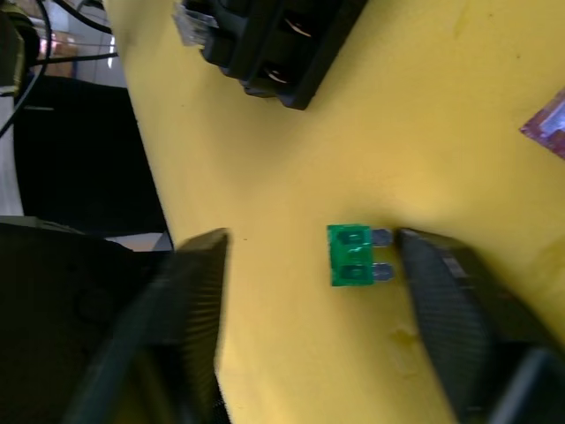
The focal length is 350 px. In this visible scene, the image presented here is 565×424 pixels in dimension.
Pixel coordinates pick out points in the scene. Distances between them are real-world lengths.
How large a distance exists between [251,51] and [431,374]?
10.0 cm

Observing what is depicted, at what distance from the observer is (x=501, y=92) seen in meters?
0.074

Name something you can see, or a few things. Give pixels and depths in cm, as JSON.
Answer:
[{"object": "green fuse", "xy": [352, 254], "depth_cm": 9.4}]

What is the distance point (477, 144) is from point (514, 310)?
0.036 meters

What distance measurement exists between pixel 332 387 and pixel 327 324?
0.065 feet

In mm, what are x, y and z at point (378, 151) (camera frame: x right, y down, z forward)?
(27, -16, 97)

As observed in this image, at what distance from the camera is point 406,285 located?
0.295 ft

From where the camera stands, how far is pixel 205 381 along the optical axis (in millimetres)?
72

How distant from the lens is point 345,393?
10.4 cm

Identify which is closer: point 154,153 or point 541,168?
point 541,168

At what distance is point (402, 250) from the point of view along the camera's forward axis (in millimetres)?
92

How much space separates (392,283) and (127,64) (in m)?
0.261

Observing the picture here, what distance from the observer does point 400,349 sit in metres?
0.090

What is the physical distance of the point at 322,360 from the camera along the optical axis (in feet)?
0.366

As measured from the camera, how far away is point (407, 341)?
3.49 inches

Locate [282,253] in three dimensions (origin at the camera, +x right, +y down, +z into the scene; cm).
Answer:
(0.0, 1.6, 12.7)

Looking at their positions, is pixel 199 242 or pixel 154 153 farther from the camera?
pixel 154 153

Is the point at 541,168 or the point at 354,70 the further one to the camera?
the point at 354,70
